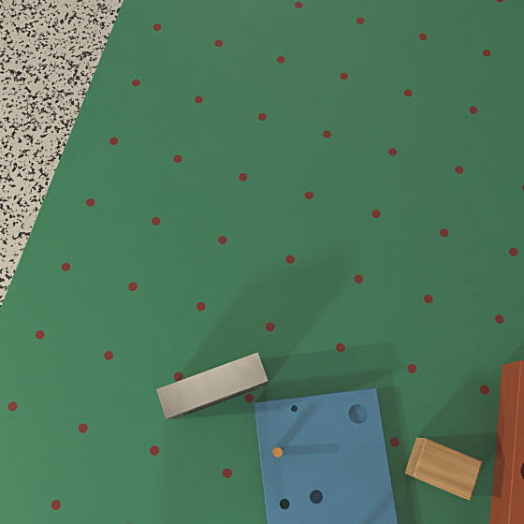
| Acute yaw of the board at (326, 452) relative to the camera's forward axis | 6° |
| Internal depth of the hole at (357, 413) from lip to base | 0.3 cm |
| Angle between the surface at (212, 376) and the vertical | 90° |
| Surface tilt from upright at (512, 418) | 1° |
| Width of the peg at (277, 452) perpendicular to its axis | 0.7 cm |
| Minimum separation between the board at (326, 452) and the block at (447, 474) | 1.2 cm |
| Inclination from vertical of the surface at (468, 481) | 90° |
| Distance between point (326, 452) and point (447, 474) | 8.7 cm |
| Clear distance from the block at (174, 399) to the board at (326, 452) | 0.9 cm |
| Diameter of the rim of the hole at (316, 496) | 1.0 cm |
